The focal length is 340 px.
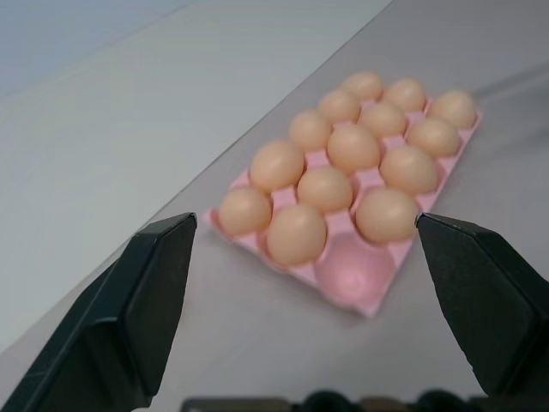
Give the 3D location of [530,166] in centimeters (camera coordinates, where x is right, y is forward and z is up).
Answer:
(21.7, 28.1, 3.5)

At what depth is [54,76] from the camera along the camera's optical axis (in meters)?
0.515

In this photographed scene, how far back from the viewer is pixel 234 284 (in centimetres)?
23.8

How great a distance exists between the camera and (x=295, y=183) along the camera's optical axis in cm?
25.1

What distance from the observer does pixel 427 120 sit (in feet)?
0.871

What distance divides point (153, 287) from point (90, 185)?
30.4 centimetres

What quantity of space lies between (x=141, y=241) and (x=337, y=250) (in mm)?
162

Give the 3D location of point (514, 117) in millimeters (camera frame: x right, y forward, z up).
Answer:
(236, 326, 90)

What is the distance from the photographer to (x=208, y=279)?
0.243 m

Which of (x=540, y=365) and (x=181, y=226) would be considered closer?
(x=540, y=365)

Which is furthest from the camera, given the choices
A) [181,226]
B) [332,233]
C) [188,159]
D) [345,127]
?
[188,159]

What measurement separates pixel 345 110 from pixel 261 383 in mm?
226

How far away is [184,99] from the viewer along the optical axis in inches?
16.51

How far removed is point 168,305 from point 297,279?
16.6cm

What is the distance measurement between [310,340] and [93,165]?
0.940ft

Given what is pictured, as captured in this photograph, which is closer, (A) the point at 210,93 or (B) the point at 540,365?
(B) the point at 540,365

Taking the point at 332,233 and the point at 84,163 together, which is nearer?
the point at 332,233

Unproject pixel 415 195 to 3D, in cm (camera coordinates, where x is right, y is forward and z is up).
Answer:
(10.0, 23.8, 0.9)

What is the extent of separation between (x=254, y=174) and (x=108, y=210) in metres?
0.146

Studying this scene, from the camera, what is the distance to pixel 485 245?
74mm

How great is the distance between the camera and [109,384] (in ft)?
0.204

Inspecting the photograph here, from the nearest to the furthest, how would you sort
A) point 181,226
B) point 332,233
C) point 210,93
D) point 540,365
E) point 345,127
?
point 540,365 → point 181,226 → point 332,233 → point 345,127 → point 210,93

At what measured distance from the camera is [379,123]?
0.907ft
